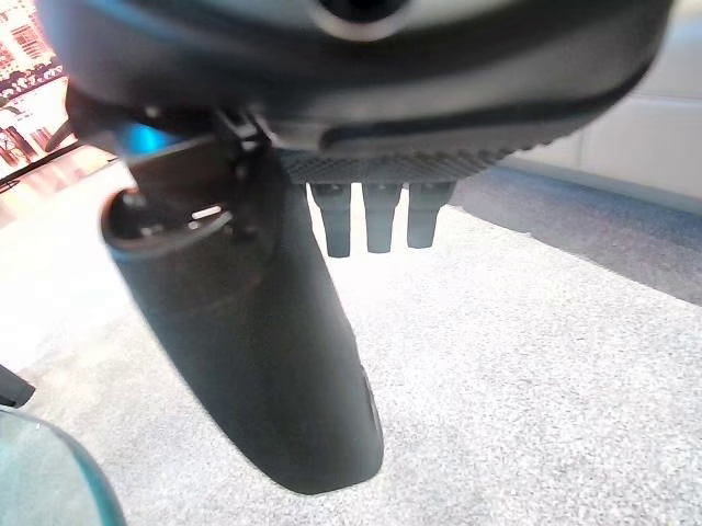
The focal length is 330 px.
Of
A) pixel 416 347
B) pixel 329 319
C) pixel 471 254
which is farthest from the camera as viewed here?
pixel 471 254

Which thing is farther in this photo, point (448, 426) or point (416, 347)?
point (416, 347)

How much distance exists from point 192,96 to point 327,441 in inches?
2.68

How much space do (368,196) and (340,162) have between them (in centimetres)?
4.6

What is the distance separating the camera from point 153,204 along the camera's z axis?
5.4 centimetres

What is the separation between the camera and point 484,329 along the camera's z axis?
497mm

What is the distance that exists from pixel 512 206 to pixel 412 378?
451mm

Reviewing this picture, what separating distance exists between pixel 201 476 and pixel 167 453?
0.091 m

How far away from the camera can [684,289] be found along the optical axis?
43.9 cm

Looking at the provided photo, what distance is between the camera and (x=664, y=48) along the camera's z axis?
387 mm

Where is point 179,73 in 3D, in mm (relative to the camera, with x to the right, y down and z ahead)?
(-23, -27, 44)

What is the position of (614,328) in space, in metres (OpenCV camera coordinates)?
(0.346, 0.073, 0.431)

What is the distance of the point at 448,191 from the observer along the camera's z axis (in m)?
0.101

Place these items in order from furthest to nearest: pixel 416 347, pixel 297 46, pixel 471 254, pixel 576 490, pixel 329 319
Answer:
1. pixel 471 254
2. pixel 416 347
3. pixel 576 490
4. pixel 329 319
5. pixel 297 46

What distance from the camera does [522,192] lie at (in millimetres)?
730

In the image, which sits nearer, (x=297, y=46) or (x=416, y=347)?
(x=297, y=46)

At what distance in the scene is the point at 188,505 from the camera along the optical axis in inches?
17.94

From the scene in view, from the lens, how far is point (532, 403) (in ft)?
1.307

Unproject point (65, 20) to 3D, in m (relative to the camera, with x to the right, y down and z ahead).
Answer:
(-0.036, -0.032, 0.040)

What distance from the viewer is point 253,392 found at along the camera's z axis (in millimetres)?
62

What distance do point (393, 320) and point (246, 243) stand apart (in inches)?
20.93

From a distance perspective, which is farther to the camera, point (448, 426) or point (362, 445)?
point (448, 426)

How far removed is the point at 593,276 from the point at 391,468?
0.410m
